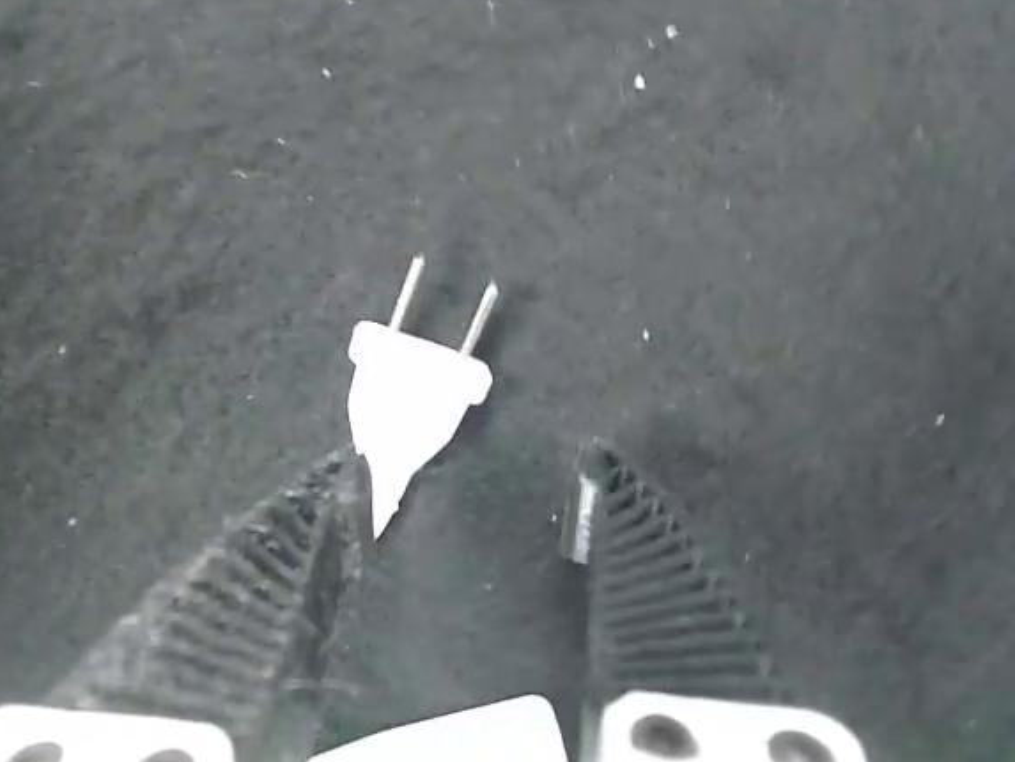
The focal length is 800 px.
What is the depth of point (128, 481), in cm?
14.6
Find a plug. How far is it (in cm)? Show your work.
Pixel: (410, 399)
Opposite edges: (350, 344), (457, 428)
Span in pixels = sqrt((457 - 350)^2 + (428 - 344)^2) = 136 px
Physical span ≈ 2.4 cm
Depth = focal length * physical span / span in pixels = 800 * 2.4 / 136 = 14.1 cm
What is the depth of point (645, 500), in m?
0.11
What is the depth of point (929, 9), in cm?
14.0
